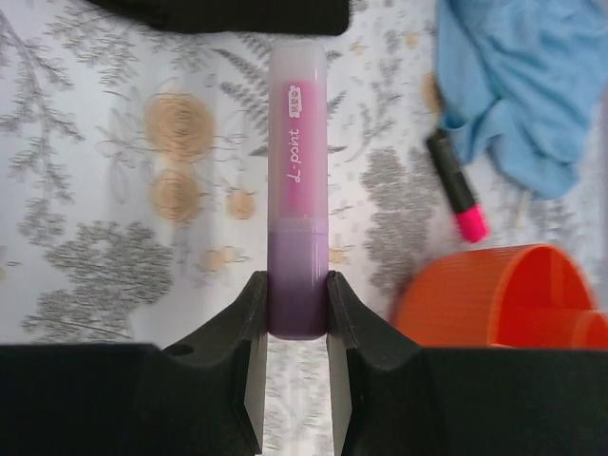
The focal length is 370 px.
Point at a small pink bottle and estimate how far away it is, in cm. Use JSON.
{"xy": [298, 242], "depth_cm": 13.8}
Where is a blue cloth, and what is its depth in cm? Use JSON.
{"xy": [522, 64], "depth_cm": 38.3}
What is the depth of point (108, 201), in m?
0.193
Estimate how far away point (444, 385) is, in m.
0.034
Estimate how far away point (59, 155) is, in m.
0.182
